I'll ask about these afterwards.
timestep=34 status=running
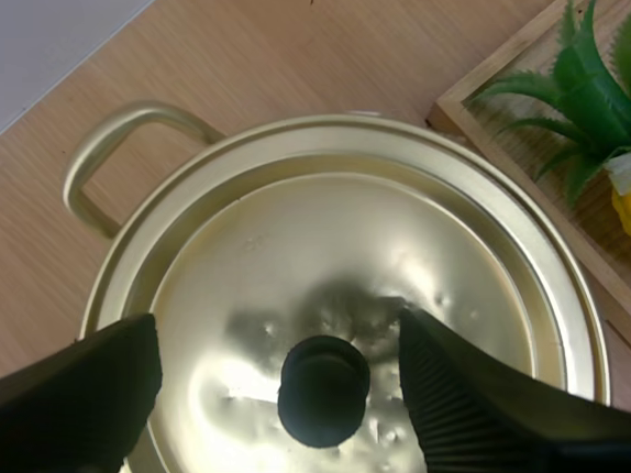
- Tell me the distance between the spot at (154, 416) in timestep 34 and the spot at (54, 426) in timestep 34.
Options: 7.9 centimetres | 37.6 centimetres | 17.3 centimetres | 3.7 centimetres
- 7.9 centimetres
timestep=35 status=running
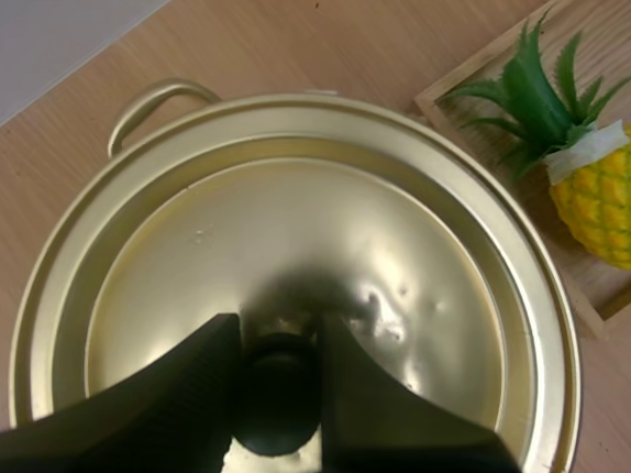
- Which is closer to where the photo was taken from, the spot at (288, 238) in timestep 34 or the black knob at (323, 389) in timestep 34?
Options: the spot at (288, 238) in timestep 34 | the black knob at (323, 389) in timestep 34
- the black knob at (323, 389) in timestep 34
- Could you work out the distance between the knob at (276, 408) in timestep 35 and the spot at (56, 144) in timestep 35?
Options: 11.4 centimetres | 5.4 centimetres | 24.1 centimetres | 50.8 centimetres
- 24.1 centimetres
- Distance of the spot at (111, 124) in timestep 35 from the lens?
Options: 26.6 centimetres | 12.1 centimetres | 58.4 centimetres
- 26.6 centimetres
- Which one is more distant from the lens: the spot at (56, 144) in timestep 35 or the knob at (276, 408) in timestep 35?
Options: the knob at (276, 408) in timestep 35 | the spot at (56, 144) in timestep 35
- the spot at (56, 144) in timestep 35
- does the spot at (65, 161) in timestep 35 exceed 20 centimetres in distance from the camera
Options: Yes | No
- Yes
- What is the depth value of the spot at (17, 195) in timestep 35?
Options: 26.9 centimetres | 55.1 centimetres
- 26.9 centimetres
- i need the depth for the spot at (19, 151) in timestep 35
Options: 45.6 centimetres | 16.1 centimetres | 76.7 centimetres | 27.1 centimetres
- 27.1 centimetres
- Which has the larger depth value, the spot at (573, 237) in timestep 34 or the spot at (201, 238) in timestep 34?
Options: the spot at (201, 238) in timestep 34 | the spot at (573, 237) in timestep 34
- the spot at (573, 237) in timestep 34
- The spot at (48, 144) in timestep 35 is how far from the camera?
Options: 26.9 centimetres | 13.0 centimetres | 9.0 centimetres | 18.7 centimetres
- 26.9 centimetres
